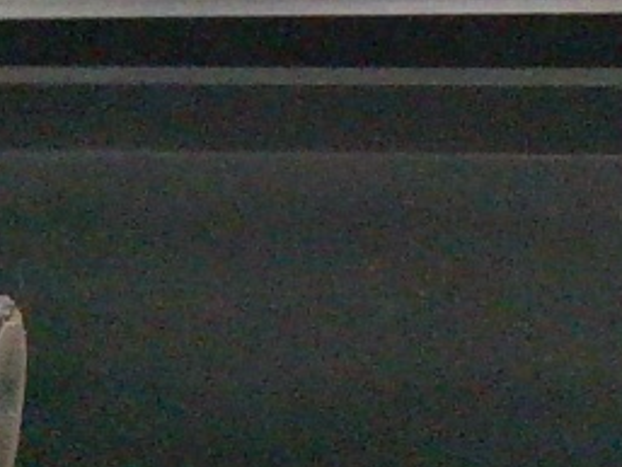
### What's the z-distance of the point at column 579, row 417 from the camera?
The z-distance from the camera to the point at column 579, row 417 is 0.591 m.

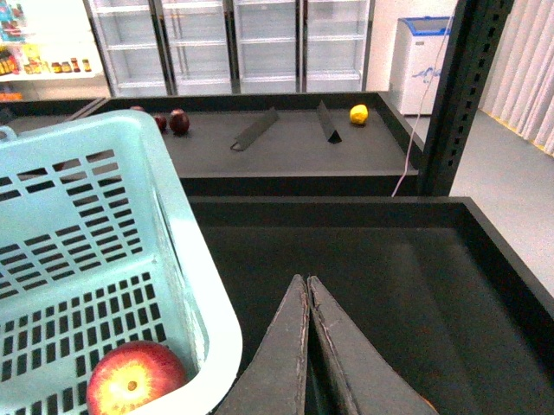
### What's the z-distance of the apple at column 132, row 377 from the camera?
The z-distance from the camera to the apple at column 132, row 377 is 0.271 m.

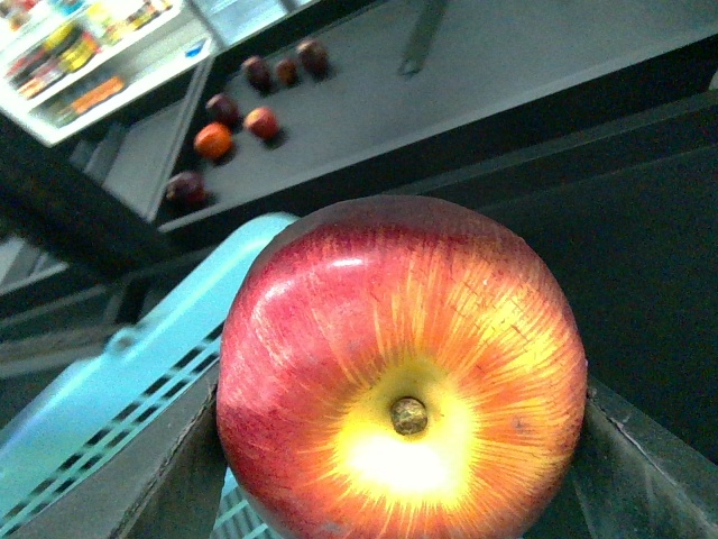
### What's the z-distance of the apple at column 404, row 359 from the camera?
The z-distance from the camera to the apple at column 404, row 359 is 0.069 m.

